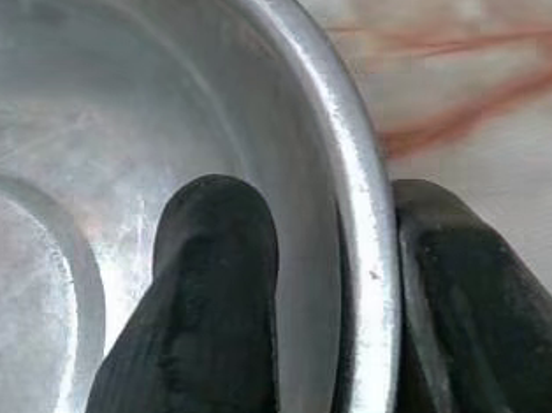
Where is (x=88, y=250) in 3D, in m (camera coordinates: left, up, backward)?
(0.036, -0.008, -0.133)

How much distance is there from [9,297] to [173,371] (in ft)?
0.264

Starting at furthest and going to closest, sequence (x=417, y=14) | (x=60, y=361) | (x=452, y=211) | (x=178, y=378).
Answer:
(x=417, y=14), (x=60, y=361), (x=452, y=211), (x=178, y=378)

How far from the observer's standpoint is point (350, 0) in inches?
6.37

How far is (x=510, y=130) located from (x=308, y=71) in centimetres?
4.6

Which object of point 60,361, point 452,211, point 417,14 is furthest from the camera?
point 417,14

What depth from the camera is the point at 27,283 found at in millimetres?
131

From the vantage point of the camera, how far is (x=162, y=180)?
5.38 inches

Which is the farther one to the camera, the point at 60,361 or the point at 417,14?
the point at 417,14

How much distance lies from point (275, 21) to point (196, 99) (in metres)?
0.031

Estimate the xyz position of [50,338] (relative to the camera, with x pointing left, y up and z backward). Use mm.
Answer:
(40, -23, -122)

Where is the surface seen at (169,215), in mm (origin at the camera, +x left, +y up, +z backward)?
(14, -1, -92)

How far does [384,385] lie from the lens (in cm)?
6.9

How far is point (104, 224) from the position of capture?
0.136 metres

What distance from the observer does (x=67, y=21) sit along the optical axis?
15.2 centimetres

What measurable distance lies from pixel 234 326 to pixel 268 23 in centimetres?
6.1

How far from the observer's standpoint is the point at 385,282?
0.077 meters

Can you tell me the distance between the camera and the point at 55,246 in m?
0.136

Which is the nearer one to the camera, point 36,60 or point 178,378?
point 178,378

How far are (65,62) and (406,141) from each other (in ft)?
0.252

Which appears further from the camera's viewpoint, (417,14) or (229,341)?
(417,14)

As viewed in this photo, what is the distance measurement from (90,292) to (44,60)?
0.060 meters

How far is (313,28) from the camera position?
0.368 feet
